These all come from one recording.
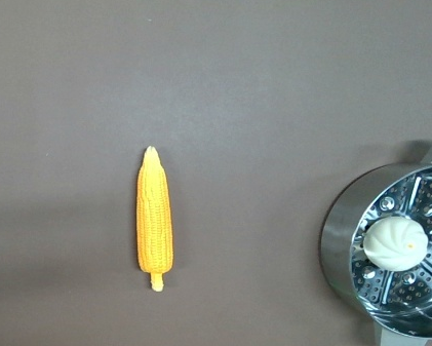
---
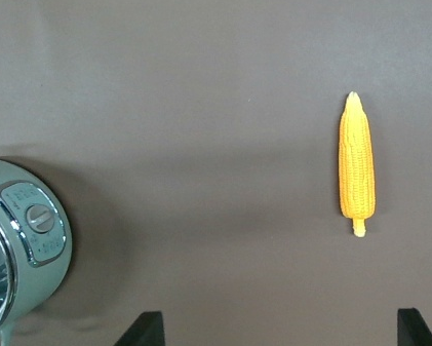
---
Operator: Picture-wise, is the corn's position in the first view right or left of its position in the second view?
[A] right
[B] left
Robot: B
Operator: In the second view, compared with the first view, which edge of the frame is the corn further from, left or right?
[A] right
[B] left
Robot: B
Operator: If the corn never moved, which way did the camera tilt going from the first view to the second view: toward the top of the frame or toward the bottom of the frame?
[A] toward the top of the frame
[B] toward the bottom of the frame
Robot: B
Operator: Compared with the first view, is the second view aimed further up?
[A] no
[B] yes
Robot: A
